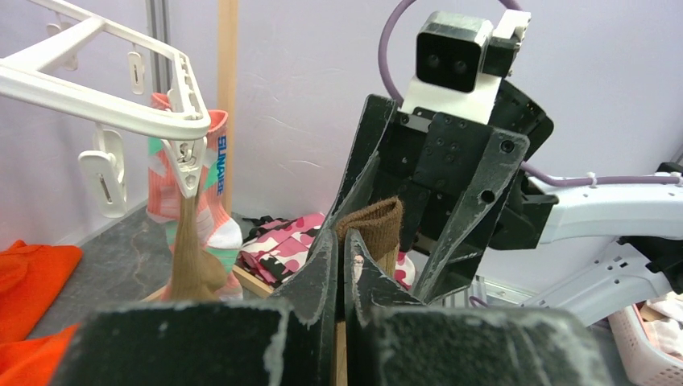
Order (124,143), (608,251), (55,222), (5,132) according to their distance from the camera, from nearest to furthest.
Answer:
(608,251) < (5,132) < (55,222) < (124,143)

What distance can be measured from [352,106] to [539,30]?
0.348 m

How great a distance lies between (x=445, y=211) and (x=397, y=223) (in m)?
0.096

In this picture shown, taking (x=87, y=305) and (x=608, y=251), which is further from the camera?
(x=87, y=305)

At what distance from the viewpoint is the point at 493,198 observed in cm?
19.7

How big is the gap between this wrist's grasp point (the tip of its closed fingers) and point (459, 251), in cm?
9.5

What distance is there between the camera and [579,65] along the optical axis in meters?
0.582

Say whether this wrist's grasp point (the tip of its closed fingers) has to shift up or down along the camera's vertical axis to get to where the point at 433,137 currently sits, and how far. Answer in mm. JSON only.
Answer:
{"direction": "up", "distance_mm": 56}

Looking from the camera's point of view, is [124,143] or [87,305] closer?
[87,305]

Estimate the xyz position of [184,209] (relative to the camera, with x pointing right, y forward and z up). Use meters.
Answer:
(-0.166, 0.355, -0.016)

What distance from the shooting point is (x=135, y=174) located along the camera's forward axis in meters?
0.788

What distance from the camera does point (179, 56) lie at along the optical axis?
42.0 centimetres

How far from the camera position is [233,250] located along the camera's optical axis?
0.512 m

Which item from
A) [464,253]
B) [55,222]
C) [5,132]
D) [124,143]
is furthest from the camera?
[124,143]

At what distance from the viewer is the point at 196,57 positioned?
73.4 centimetres

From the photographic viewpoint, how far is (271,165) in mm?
808

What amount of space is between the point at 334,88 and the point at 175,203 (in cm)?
37.0

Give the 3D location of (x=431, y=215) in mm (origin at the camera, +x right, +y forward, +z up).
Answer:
(59, 244, -15)

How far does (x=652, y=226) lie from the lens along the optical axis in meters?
0.352

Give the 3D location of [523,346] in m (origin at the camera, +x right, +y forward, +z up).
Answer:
(0.016, 0.031, -0.014)

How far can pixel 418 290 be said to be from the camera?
173 mm

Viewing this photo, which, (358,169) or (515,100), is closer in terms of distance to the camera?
(358,169)

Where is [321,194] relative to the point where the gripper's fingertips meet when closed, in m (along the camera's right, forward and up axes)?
(-0.057, 0.662, 0.019)

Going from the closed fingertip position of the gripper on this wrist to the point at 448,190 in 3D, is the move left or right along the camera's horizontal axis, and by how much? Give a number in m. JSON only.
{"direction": "right", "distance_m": 0.069}

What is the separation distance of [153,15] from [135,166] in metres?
0.321

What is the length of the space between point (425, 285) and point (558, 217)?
226 mm
